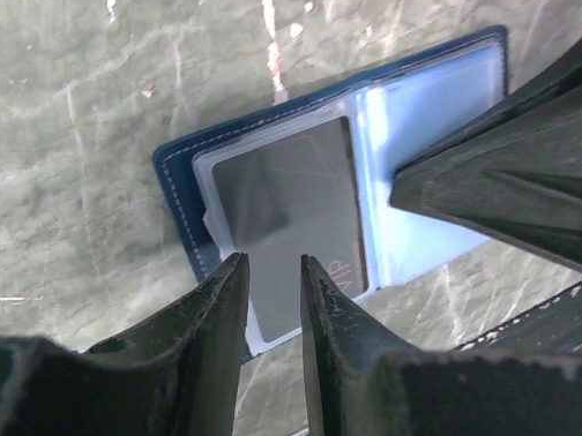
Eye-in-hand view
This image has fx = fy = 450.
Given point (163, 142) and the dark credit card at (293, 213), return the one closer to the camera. Point (163, 142) is closer.
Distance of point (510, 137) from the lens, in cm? Looks like 14 cm.
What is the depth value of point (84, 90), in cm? About 13 cm.
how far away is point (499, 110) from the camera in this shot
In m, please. Roughly 0.16 m.
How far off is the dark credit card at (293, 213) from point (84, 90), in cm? Around 8 cm, point to point.
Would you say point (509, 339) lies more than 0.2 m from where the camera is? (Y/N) Y.
